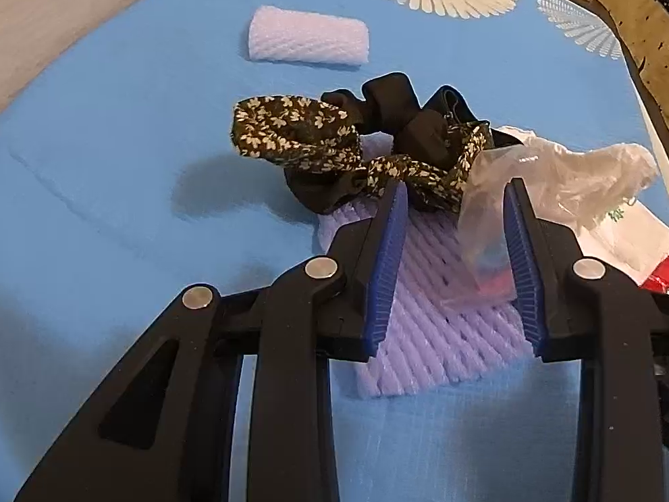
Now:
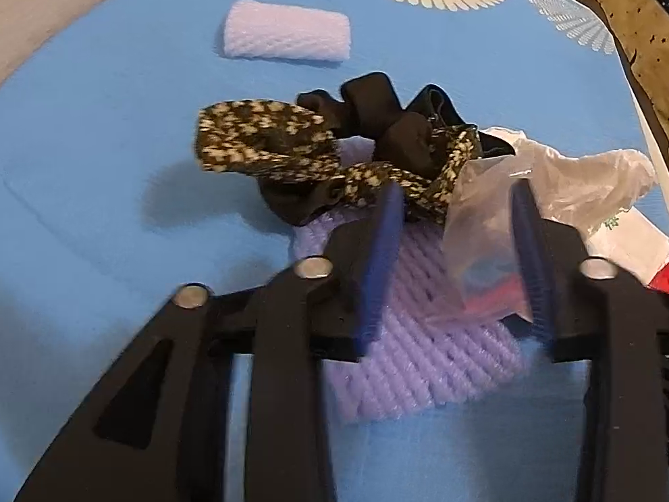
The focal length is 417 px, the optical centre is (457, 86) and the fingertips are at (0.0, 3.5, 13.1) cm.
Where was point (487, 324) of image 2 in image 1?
[498, 306]
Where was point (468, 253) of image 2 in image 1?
[481, 238]
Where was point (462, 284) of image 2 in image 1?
[475, 268]
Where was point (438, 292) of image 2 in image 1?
[453, 276]
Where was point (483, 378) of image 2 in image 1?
[494, 357]
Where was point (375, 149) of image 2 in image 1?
[394, 145]
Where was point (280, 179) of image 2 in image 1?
[308, 168]
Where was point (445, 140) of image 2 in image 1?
[459, 136]
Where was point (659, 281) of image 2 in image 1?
[662, 271]
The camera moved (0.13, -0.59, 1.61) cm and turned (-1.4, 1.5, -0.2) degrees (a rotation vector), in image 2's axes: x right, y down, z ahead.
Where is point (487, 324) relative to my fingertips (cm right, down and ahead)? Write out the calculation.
Same point in image 1: (498, 306)
Lens distortion: too large to triangulate
Estimated depth: about 15.9 cm
Right of the camera: about 1.3 cm
Down from the camera: about 10.3 cm
Offset = (right, down, depth) - fingertips = (1.3, 10.3, 15.9) - (0.0, 3.5, 13.1) = (1.3, 6.8, 2.8) cm
Between the fingers? no
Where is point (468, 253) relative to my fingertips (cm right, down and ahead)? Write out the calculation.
Same point in image 1: (481, 238)
Lens distortion: too large to triangulate
Estimated depth: about 14.2 cm
Right of the camera: about 0.4 cm
Down from the camera: about 6.0 cm
Offset = (right, down, depth) - fingertips = (0.4, 6.0, 14.2) - (0.0, 3.5, 13.1) = (0.4, 2.5, 1.1) cm
Between the fingers? no
